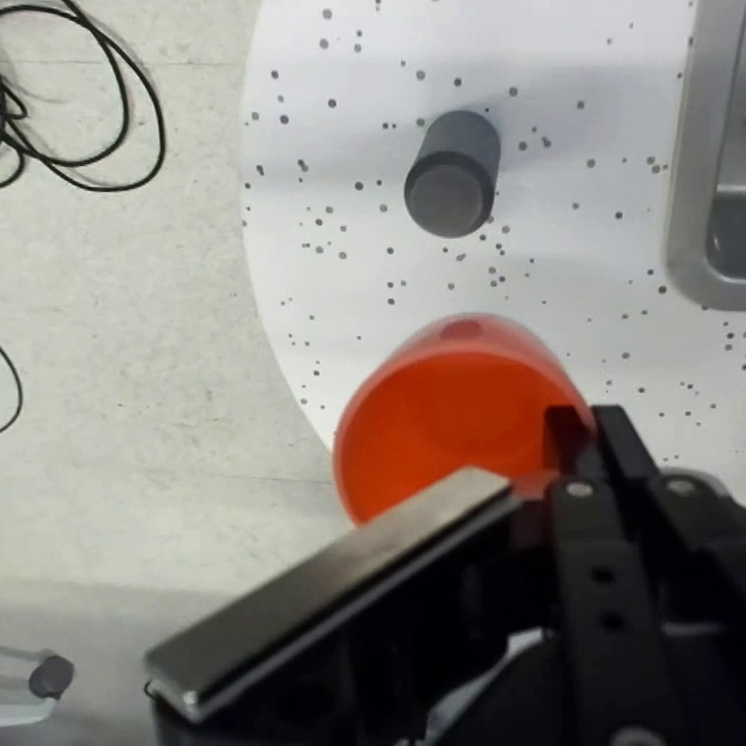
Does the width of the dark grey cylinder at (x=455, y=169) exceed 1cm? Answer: Yes.
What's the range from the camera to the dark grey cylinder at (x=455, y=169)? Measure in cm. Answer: 22.3
